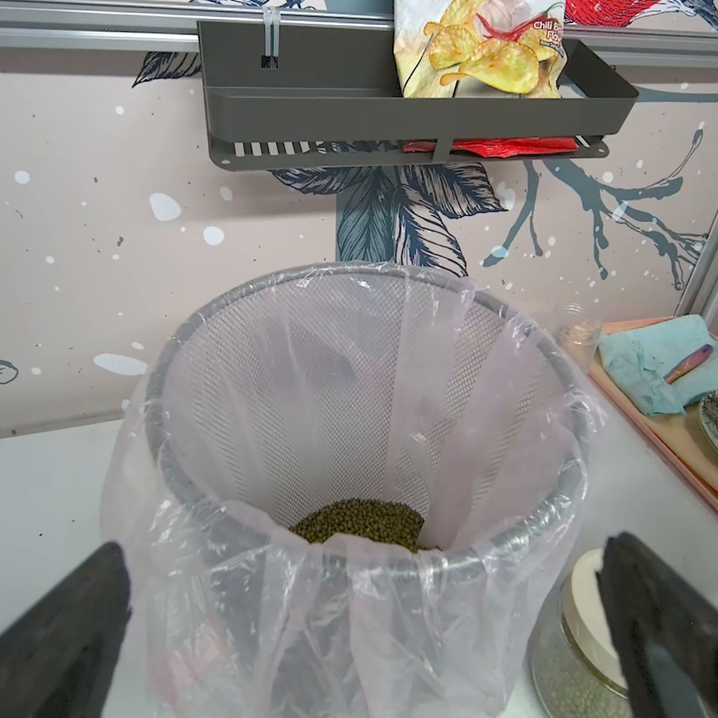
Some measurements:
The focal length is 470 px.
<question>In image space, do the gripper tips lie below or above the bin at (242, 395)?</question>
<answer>below</answer>
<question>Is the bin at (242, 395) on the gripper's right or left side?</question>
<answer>left</answer>
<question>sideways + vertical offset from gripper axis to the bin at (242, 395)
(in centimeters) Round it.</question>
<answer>left by 8 / down by 12</answer>
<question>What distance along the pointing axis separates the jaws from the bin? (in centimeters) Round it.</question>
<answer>21</answer>
